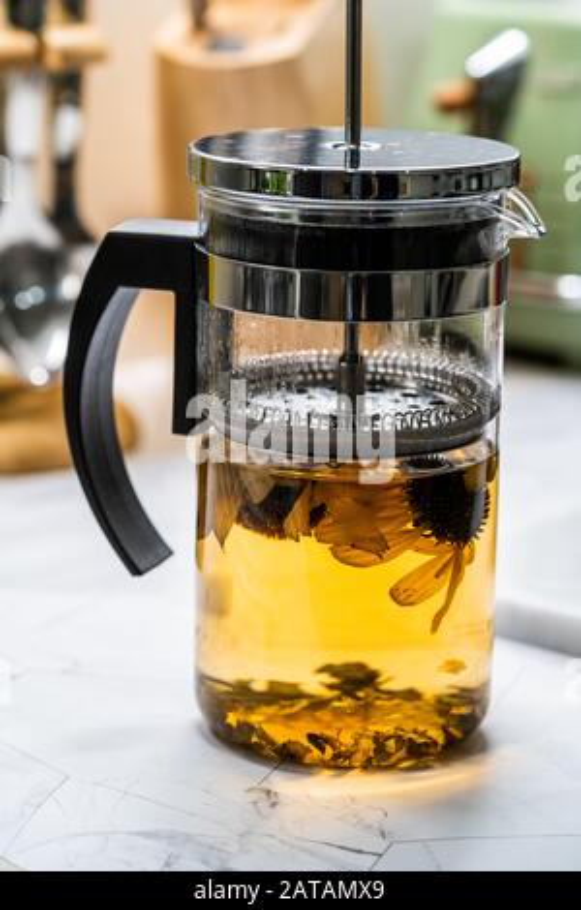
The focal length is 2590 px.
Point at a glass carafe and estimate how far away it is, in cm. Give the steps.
Location: (328, 432)
Edges: (316, 130), (339, 763)
Span in the image = sqrt((339 - 316)**2 + (763 - 130)**2) = 633 px
True span ~ 20.2 cm
Depth = focal length * true span / span in the image = 2590 * 20.2 / 633 = 82.7 cm
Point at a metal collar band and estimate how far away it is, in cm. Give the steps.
Location: (341, 293)
Edges: (198, 289), (504, 293)
Span in the image = sqrt((504 - 198)**2 + (293 - 289)**2) = 306 px
True span ~ 9.5 cm
Depth = focal length * true span / span in the image = 2590 * 9.5 / 306 = 80.4 cm
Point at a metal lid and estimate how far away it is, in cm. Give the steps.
Location: (343, 182)
Edges: (188, 159), (518, 167)
Span in the image = sqrt((518 - 188)**2 + (167 - 159)**2) = 330 px
True span ~ 10.1 cm
Depth = focal length * true span / span in the image = 2590 * 10.1 / 330 = 79.3 cm
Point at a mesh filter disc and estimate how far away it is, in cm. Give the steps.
Location: (382, 415)
Edges: (225, 407), (498, 403)
Span in the image = sqrt((498 - 225)**2 + (407 - 403)**2) = 273 px
True span ~ 8.8 cm
Depth = focal length * true span / span in the image = 2590 * 8.8 / 273 = 83.5 cm
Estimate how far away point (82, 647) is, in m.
0.954
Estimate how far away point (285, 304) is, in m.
0.802
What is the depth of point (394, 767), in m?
0.846
